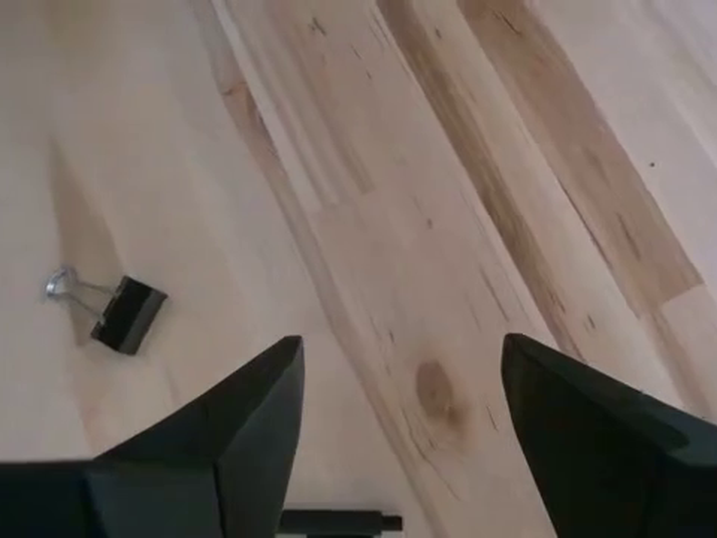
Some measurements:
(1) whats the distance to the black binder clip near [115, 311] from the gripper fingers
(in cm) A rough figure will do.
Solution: 17
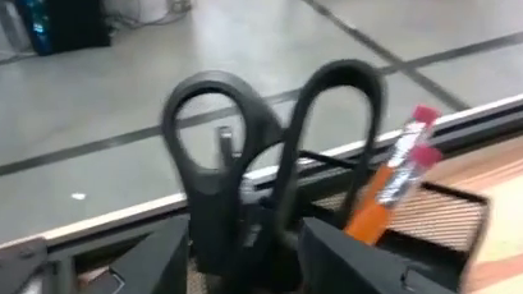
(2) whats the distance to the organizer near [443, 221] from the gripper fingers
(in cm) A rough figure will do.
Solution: 21
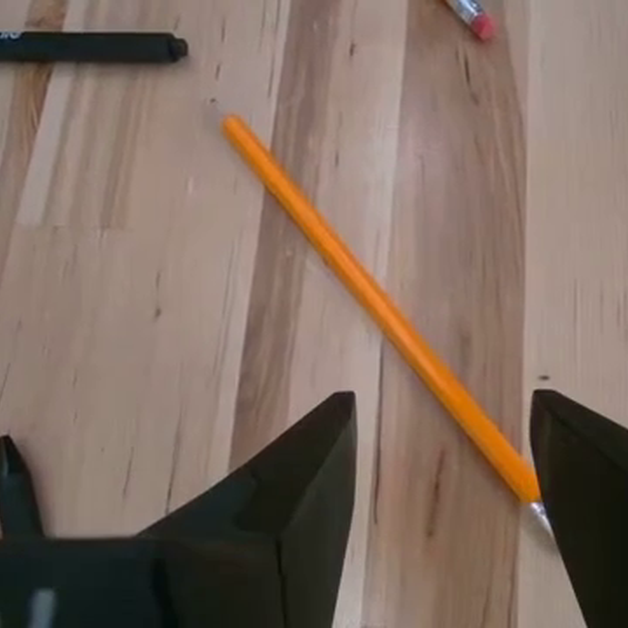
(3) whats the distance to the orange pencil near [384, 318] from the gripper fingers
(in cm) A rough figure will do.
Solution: 7
